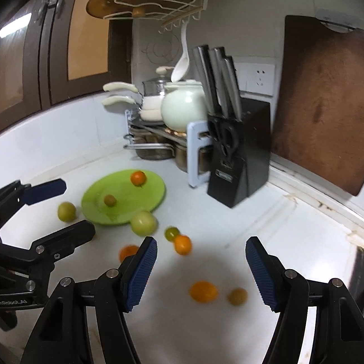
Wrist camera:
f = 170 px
please estimate depth for the green plate at (142, 203)
(Unit: millimeters) Return JSON.
Answer:
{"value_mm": 386}
please estimate depth for point (268, 73)
(Unit: millimeters) Return JSON.
Answer:
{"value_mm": 341}
please estimate depth for point (295, 283)
(Unit: millimeters) Return JSON.
Answer:
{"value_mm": 57}
please estimate depth for point (266, 65)
(Unit: millimeters) Return JSON.
Answer:
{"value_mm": 335}
please estimate depth for point (260, 57)
(Unit: millimeters) Return JSON.
Answer:
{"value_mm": 335}
please estimate depth for point (232, 157)
(Unit: millimeters) Return JSON.
Answer:
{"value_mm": 328}
What's the camera depth reading for point (114, 200) in millimeters? Return JSON.
Answer:
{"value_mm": 382}
